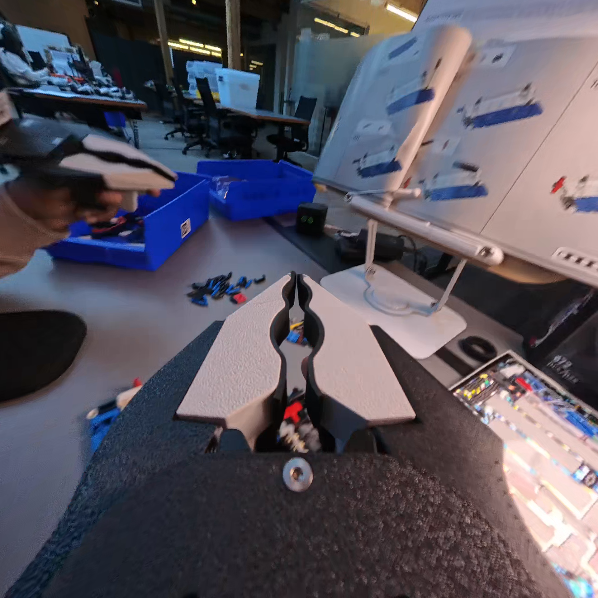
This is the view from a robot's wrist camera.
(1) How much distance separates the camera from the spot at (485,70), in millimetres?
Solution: The depth is 274 mm.
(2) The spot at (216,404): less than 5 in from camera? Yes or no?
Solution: Yes
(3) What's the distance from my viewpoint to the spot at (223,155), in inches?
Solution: Estimated at 163.7 in.
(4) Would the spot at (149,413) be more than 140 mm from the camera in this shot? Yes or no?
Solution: No
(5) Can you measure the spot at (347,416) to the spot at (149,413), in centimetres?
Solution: ~5.1 cm
